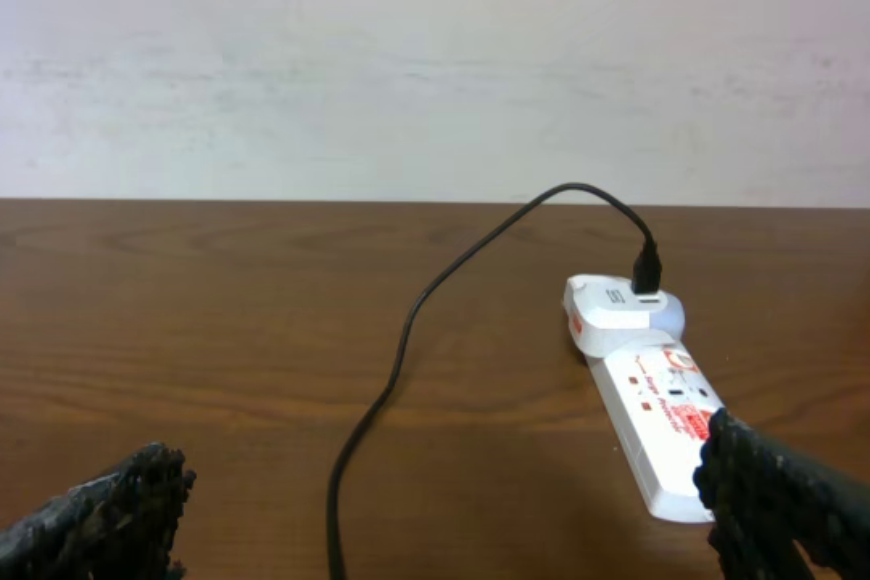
If detections are sorted by top-left-origin y in ascending order, which comes first, the white adapter or the black plug?

the black plug

After spinning the image a full circle, would the black plug lie left or right of centre?

right

Would a small rightward step of the gripper, as seen by the wrist camera, shrink its side-to-side gap to the black plug?

yes

If the robot's leftward approach in the camera view was meant to end in line with the white adapter, which error did it make, stopped short or overshot?

overshot

